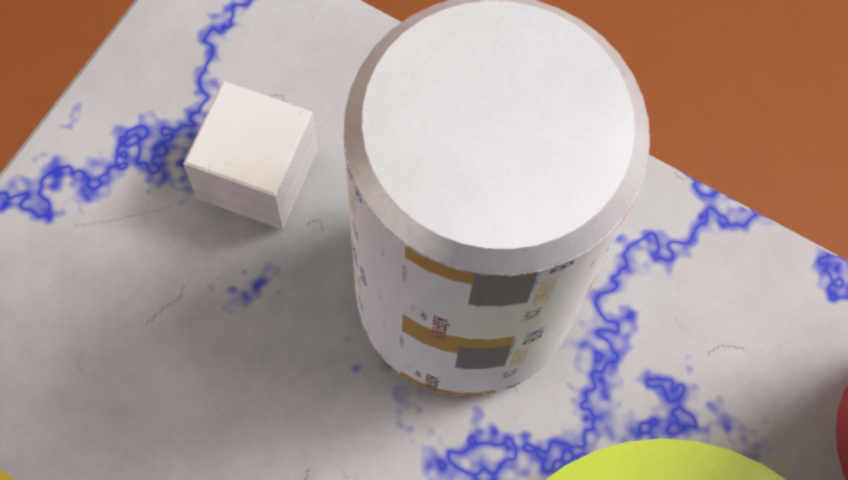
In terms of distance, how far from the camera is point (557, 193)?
0.26m

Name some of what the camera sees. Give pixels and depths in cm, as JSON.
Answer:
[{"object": "can", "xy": [486, 186], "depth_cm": 25.9}]

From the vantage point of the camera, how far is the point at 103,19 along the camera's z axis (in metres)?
1.25

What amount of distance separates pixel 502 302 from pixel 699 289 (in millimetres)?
125

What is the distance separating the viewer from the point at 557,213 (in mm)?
257

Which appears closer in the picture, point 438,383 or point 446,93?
point 446,93

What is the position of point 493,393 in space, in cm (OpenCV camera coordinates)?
(2.0, 4.5, 36.4)

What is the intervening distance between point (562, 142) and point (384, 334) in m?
0.10

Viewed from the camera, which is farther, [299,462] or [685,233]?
[685,233]

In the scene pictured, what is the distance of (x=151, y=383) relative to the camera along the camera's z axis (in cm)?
36.7

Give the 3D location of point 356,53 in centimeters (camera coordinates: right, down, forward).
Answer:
(-2.2, -6.1, 40.6)

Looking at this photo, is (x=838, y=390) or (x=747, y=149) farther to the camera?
(x=747, y=149)

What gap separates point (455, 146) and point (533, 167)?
1.7cm

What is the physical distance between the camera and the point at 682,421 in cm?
36.7

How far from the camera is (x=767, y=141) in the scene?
4.026ft

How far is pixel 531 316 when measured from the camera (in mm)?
292

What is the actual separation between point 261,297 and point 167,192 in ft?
0.15

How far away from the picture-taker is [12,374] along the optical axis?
366mm
